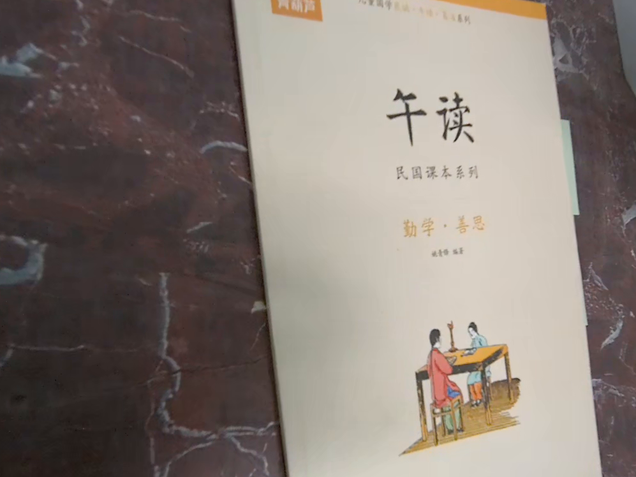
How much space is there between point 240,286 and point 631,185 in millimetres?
298

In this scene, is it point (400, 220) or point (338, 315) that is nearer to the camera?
point (338, 315)

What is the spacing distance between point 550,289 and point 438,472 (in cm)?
10.9

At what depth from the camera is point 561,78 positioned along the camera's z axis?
0.891ft

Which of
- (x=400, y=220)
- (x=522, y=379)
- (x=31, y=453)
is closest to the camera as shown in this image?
(x=31, y=453)

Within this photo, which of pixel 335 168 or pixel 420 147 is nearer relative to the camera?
pixel 335 168

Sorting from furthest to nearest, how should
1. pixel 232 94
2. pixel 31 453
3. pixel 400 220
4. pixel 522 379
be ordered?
pixel 522 379
pixel 400 220
pixel 232 94
pixel 31 453

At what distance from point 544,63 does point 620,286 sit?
14.4 centimetres

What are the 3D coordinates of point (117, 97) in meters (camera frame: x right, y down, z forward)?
(-0.060, -0.039, 0.133)

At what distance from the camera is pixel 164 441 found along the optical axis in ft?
0.404

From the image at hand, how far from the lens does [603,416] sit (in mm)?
243

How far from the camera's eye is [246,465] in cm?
13.4

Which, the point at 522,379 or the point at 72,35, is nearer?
the point at 72,35

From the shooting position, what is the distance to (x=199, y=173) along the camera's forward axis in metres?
0.142

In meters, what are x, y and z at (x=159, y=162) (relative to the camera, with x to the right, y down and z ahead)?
(-0.049, -0.021, 0.136)

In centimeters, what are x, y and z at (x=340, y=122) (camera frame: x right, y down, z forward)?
(0.9, -4.2, 17.2)

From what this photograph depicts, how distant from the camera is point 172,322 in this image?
130 mm

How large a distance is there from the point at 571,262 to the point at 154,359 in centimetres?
21.8

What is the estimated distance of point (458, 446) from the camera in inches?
6.99

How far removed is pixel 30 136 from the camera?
120 mm

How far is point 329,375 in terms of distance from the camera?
0.499 feet

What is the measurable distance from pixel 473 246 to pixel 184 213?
0.424 feet

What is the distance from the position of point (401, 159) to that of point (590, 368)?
0.560 feet
